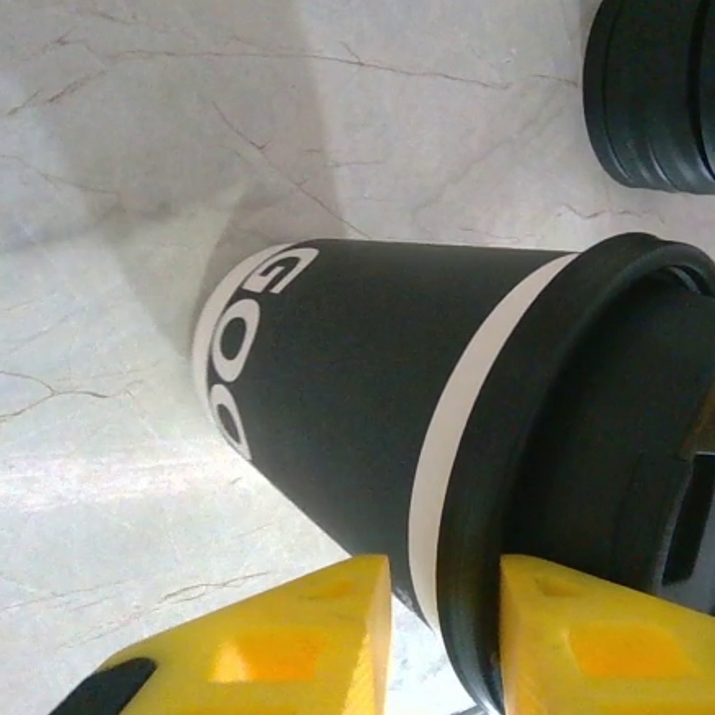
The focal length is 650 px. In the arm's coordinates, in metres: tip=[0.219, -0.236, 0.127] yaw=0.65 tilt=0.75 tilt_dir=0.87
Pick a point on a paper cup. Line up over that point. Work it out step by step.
Paper cup: pixel (365, 377)
Spot straight below the gripper: (442, 588)
Offset right in the image: about 0.008 m (measured parallel to the ground, though from here the point appears left of the landing spot)
Offset up in the image: about 0.023 m
Image right, in the arm's axes = (cos(yaw), sin(yaw)) = (cos(0.65), sin(0.65)) = (0.796, 0.605)
Image up, in the arm's axes = (-sin(yaw), cos(yaw)) = (-0.605, 0.796)
Move = offset right * image right + offset up * image up = 0.008 * (0.796, 0.605) + 0.023 * (-0.605, 0.796) = (-0.008, 0.023) m
Target = tip + move = (0.219, -0.236) + (-0.008, 0.023) = (0.211, -0.213) m
Length of the move = sqrt((-0.008)^2 + 0.023^2) = 0.024 m
Already lined up (within 0.02 m)? 0.024 >= 0.02, so no
